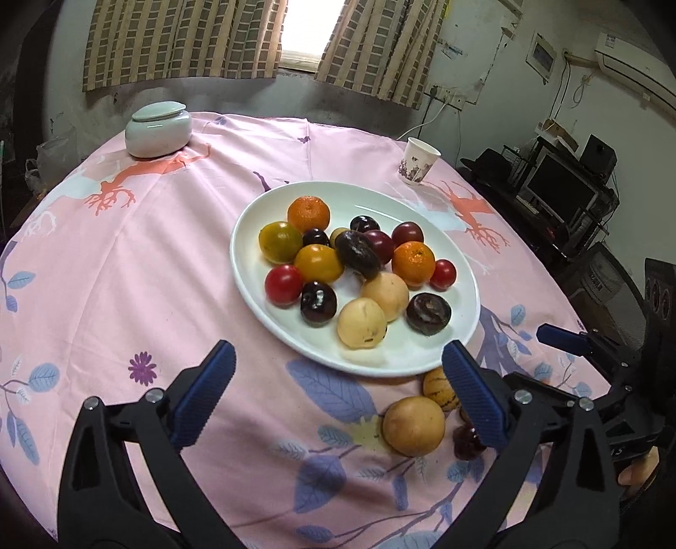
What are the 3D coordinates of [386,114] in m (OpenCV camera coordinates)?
(0.229, -0.720, 1.050)

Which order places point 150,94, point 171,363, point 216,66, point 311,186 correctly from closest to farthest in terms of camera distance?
1. point 171,363
2. point 311,186
3. point 216,66
4. point 150,94

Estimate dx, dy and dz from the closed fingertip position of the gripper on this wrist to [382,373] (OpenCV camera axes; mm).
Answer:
(30, 35, 30)

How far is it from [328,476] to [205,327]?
14.2 centimetres

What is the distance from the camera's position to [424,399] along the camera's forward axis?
160mm

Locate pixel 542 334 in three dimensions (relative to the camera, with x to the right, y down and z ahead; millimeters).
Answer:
(186, 61, 176)

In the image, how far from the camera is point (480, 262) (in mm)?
345

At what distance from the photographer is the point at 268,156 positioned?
1.380 ft

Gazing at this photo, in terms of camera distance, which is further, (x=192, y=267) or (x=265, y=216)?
(x=265, y=216)

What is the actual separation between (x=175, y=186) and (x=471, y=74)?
4.602ft

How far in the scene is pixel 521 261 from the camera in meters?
0.378

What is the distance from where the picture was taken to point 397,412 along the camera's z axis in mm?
152

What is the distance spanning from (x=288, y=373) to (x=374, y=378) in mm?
66

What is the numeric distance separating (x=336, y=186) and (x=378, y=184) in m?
0.146

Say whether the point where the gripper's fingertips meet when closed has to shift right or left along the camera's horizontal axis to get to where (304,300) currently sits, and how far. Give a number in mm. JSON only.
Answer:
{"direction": "left", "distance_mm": 25}

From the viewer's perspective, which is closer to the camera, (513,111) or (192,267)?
(192,267)

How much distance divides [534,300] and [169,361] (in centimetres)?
44.9

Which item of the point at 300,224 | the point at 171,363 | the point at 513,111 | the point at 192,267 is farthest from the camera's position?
the point at 513,111

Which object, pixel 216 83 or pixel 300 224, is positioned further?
pixel 216 83

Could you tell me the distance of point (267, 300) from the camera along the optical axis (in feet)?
0.665

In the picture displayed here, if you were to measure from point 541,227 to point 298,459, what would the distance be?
1193mm

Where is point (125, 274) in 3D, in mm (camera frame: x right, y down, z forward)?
(-201, 6, 184)

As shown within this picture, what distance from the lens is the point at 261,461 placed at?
12.4 centimetres

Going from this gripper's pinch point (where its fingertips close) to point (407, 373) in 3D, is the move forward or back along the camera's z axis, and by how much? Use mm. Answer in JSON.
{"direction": "forward", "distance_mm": 33}

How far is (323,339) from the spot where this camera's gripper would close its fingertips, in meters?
0.069

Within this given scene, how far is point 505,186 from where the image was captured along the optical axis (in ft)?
3.519

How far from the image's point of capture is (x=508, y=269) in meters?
0.349
